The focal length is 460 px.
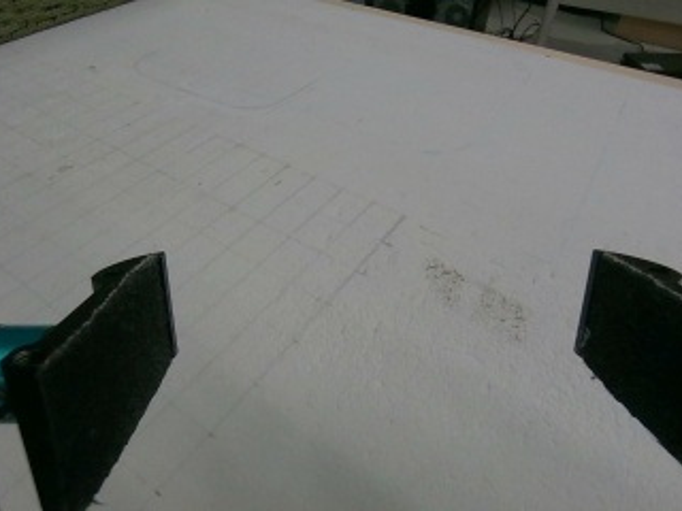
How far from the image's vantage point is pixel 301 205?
249mm

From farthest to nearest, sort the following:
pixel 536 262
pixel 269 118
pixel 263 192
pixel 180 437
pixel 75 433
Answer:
1. pixel 269 118
2. pixel 263 192
3. pixel 536 262
4. pixel 180 437
5. pixel 75 433

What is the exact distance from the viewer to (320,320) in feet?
0.64

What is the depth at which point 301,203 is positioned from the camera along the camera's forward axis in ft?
0.82

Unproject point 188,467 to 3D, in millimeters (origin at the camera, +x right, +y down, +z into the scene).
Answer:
(-51, 70, 151)

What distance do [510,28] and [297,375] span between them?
7.500ft

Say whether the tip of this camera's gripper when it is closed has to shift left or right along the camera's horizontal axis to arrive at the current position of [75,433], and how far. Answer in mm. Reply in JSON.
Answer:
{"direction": "left", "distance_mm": 41}

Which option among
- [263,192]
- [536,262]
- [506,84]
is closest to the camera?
[536,262]

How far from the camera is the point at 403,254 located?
0.740 feet

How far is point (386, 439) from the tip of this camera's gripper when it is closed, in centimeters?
7.6

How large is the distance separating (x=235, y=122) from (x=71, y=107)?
120mm

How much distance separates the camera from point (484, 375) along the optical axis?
7.11 inches

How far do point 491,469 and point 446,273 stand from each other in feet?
0.29

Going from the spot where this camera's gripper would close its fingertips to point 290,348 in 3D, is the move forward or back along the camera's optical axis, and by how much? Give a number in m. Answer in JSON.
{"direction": "forward", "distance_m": 0.073}

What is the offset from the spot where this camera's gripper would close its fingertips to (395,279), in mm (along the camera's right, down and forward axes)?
(20, 5, 101)

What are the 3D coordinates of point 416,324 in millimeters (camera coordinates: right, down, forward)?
(32, 29, 196)

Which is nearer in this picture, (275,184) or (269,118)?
(275,184)

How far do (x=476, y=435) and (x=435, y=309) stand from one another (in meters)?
0.06

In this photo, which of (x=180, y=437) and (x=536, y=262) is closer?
(x=180, y=437)

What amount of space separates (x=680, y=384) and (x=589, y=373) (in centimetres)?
11.9

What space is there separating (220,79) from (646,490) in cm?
35.0

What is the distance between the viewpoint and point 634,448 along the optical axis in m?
0.16

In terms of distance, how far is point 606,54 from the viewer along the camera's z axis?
2.07 metres

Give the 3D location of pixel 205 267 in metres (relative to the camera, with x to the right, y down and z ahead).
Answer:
(-0.064, 0.005, 0.215)

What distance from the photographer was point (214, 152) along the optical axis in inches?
11.13

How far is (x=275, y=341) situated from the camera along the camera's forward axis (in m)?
0.19

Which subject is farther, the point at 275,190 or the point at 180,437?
the point at 275,190
